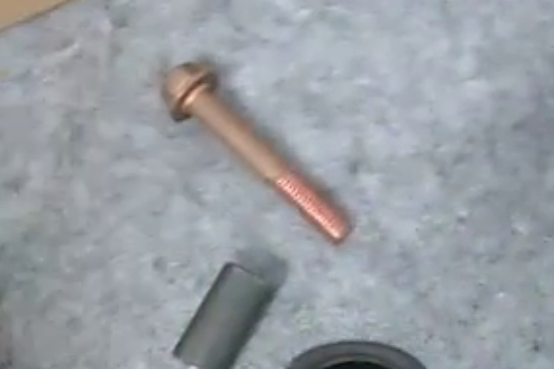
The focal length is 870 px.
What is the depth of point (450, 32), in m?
0.286
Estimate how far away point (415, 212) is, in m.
0.282
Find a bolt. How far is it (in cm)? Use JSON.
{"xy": [187, 90], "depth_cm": 27.6}
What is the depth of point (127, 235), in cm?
28.9
